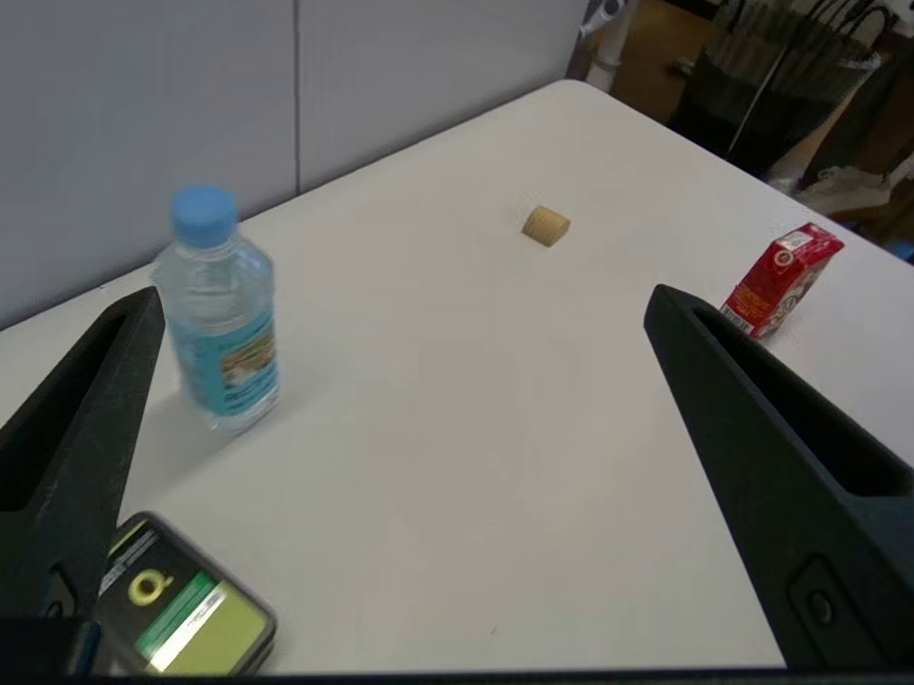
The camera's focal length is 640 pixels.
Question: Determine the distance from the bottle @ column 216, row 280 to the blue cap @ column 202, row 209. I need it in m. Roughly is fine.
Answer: 0.04 metres

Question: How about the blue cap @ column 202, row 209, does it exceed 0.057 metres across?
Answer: nope

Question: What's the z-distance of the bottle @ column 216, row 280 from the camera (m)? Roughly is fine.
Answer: 0.33 metres

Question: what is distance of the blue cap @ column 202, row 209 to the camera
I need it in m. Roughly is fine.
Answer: 0.31 metres

